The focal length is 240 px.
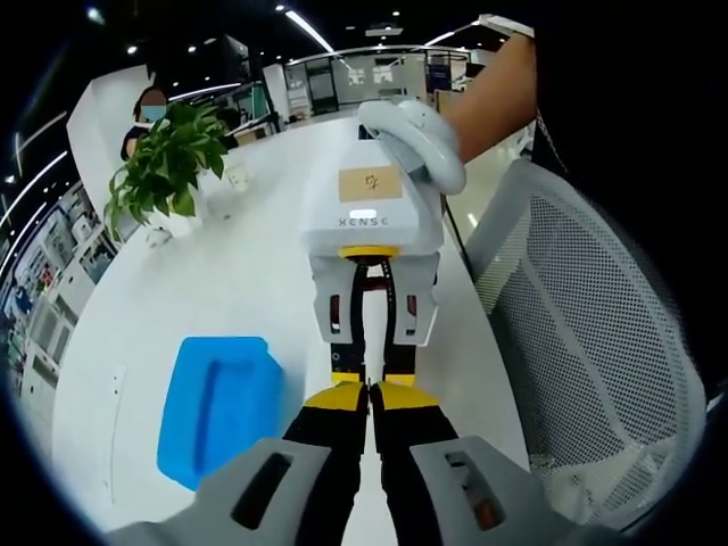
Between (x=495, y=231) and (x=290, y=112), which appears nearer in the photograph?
(x=495, y=231)

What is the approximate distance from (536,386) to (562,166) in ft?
0.792

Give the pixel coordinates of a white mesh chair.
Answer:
(580, 363)

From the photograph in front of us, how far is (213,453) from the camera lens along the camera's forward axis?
0.161 metres

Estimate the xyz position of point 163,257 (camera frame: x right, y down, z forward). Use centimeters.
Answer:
(-53.3, -4.4, 45.3)

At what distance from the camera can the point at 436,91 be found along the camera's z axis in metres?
3.977

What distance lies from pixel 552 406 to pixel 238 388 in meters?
0.344

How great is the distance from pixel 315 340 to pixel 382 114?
0.768ft

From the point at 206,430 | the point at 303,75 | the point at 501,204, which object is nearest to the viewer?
the point at 206,430

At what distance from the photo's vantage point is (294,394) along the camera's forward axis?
216 mm

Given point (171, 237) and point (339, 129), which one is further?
point (339, 129)

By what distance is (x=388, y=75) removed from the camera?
13.800ft

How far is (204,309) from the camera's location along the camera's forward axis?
0.313m

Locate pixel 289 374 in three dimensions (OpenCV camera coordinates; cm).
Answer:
(-8.5, 10.8, 23.3)

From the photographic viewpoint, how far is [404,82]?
169.98 inches

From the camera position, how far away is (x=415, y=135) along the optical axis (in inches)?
3.45

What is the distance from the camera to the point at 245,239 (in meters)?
0.433

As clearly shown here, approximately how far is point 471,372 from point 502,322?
121 millimetres
